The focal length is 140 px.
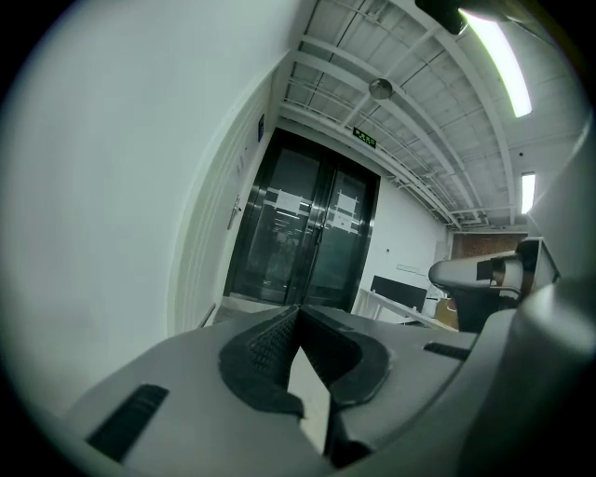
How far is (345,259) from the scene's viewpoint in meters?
2.028

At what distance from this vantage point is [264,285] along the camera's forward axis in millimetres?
1739

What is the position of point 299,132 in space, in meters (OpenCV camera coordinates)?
(0.026, -1.475, 1.692)

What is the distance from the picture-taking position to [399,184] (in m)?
2.134

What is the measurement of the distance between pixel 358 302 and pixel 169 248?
229.9cm

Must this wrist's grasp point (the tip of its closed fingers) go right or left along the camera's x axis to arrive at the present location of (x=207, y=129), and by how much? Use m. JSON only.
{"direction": "left", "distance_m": 0.313}

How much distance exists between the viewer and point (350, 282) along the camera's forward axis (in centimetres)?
206.4

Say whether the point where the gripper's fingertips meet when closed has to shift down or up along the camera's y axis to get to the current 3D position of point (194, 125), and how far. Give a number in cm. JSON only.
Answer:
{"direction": "up", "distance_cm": 38.0}

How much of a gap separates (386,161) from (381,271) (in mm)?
1708

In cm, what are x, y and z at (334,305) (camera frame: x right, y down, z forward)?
(57.2, 102.6, 200.8)

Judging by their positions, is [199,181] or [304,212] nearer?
[199,181]

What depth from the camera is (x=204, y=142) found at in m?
0.377

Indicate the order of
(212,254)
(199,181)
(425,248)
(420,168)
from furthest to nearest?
(425,248), (420,168), (212,254), (199,181)

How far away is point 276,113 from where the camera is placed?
1.281m

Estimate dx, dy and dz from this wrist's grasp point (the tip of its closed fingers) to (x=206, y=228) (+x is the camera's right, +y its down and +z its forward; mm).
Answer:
(-517, -108, 596)

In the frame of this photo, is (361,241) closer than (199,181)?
No

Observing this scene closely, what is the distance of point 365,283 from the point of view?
2.010 meters

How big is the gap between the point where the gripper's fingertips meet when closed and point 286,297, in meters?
1.856

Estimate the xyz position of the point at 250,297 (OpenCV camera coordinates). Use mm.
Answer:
(-613, 765, 1689)

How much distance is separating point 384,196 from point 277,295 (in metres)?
2.261

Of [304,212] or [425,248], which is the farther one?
[425,248]

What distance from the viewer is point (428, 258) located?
8.159ft

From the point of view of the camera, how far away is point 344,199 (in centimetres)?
200.4

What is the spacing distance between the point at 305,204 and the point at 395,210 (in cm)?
162.0

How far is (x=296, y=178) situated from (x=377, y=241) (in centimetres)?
155.8

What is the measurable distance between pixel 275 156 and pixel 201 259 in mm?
1609

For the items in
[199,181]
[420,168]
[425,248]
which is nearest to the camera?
[199,181]
